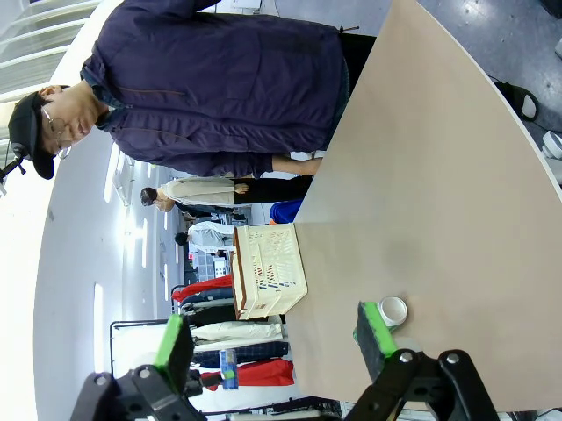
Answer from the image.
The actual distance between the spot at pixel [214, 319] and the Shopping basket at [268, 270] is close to 1.4 meters.
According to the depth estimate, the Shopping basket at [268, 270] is 1.0 meters from the camera.
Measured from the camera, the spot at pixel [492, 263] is 0.3 meters away.
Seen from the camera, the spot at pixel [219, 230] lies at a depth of 5.2 meters.
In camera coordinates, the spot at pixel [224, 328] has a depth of 2.0 meters.
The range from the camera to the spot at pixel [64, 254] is 2.6 meters.
